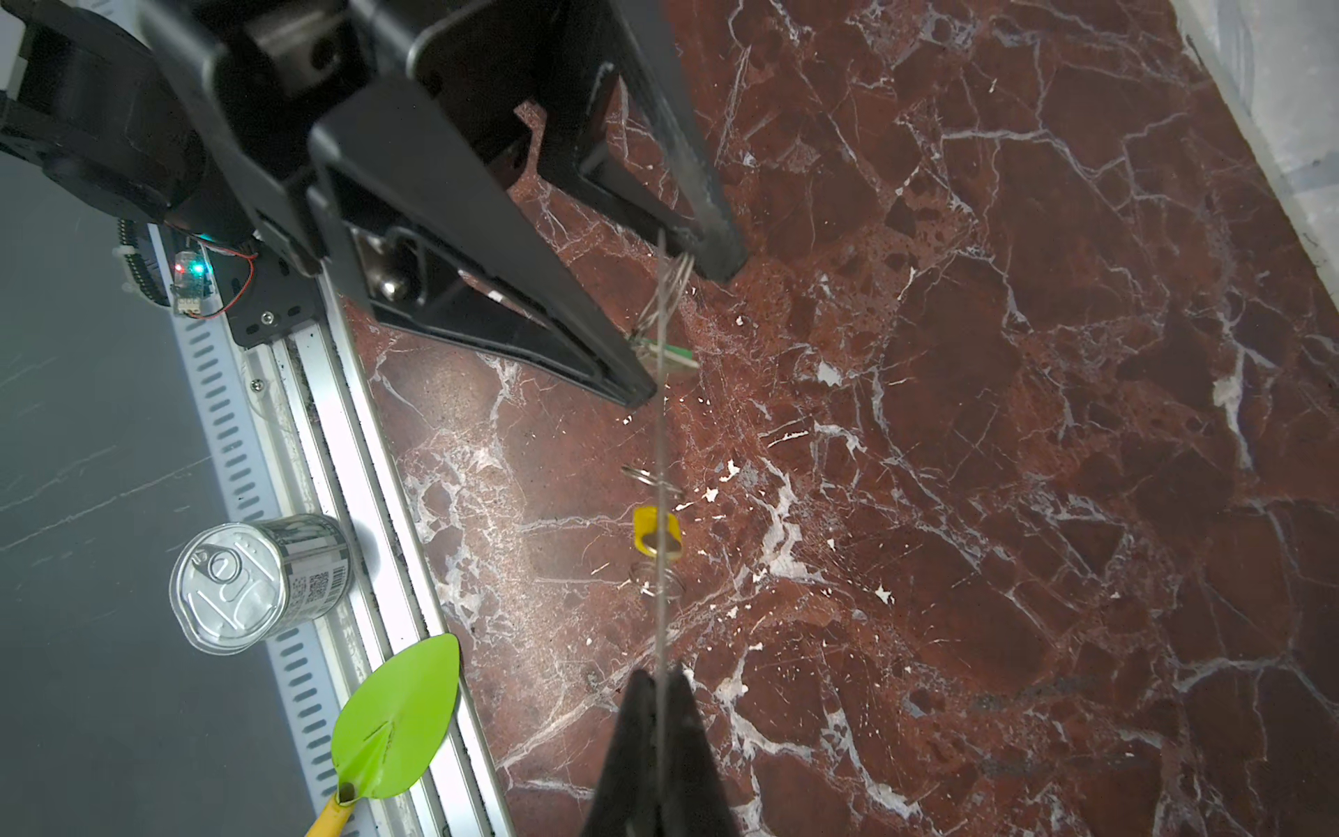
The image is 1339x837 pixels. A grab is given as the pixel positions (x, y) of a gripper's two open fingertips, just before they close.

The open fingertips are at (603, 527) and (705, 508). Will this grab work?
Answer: Yes

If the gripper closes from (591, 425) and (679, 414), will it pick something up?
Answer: No

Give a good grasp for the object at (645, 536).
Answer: [[619, 532], [692, 522]]

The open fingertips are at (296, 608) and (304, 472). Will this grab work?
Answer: No

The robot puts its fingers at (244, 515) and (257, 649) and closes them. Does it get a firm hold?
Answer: Yes

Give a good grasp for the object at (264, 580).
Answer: [[262, 508], [284, 646]]

